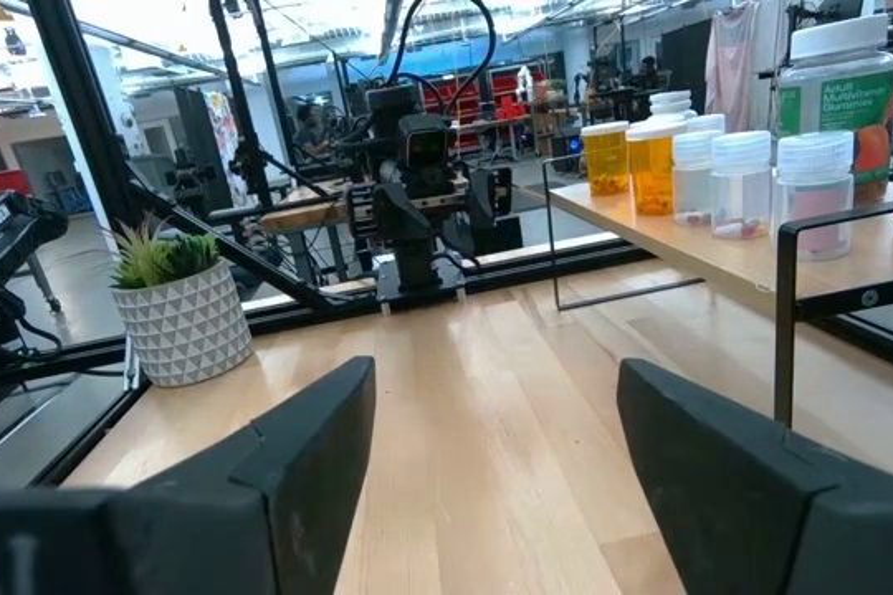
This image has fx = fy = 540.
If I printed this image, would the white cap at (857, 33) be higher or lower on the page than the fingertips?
higher
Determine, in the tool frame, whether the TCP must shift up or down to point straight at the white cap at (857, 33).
up
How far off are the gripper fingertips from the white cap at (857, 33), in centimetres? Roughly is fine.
37 centimetres
